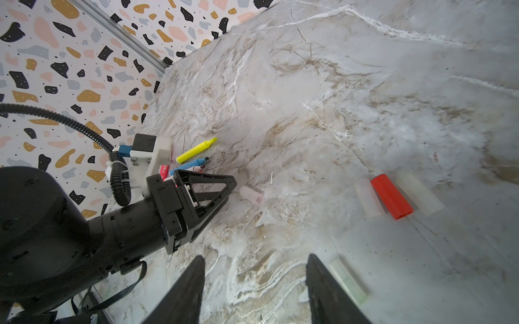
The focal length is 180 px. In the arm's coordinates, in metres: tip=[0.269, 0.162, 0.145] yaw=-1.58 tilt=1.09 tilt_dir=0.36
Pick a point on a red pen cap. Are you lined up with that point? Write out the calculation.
Red pen cap: pixel (399, 207)
Where the gripper would land if it went straight down: (328, 267)
Gap right in the picture ≈ 0.075 m
Gap up in the picture ≈ 0.044 m
Picture right, in the arm's axes = (cos(yaw), sin(yaw)) = (cos(-1.58), sin(-1.58)) = (-0.009, -1.000)
Picture up, in the arm's axes = (-sin(yaw), cos(yaw)) = (1.000, -0.009)
Move = gap right × picture right + gap up × picture up = 0.075 × (-0.009, -1.000) + 0.044 × (1.000, -0.009) = (0.043, -0.075) m
New position = tip + move = (0.269, 0.162) + (0.043, -0.075) = (0.312, 0.087) m
Length of the move = √(0.043² + (-0.075)²) = 0.086 m
Lined up (within 0.02 m)? 0.086 ≥ 0.02, so no
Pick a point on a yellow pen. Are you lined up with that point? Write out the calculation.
Yellow pen: pixel (202, 146)
Where the gripper would land if it went straight down: (328, 267)
Gap right in the picture ≈ -0.213 m
Gap up in the picture ≈ 0.206 m
Picture right, in the arm's axes = (cos(yaw), sin(yaw)) = (cos(-1.58), sin(-1.58)) = (-0.009, -1.000)
Picture up, in the arm's axes = (-sin(yaw), cos(yaw)) = (1.000, -0.009)
Move = gap right × picture right + gap up × picture up = -0.213 × (-0.009, -1.000) + 0.206 × (1.000, -0.009) = (0.208, 0.211) m
New position = tip + move = (0.269, 0.162) + (0.208, 0.211) = (0.477, 0.373) m
Length of the move = √(0.208² + 0.211²) = 0.296 m
Lined up (within 0.02 m)? 0.296 ≥ 0.02, so no
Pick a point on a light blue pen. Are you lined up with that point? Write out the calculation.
Light blue pen: pixel (197, 162)
Where the gripper would land if it went straight down: (328, 267)
Gap right in the picture ≈ -0.222 m
Gap up in the picture ≈ 0.174 m
Picture right, in the arm's axes = (cos(yaw), sin(yaw)) = (cos(-1.58), sin(-1.58)) = (-0.009, -1.000)
Picture up, in the arm's axes = (-sin(yaw), cos(yaw)) = (1.000, -0.009)
Move = gap right × picture right + gap up × picture up = -0.222 × (-0.009, -1.000) + 0.174 × (1.000, -0.009) = (0.176, 0.220) m
New position = tip + move = (0.269, 0.162) + (0.176, 0.220) = (0.445, 0.382) m
Length of the move = √(0.176² + 0.220²) = 0.282 m
Lined up (within 0.02 m)? 0.282 ≥ 0.02, so no
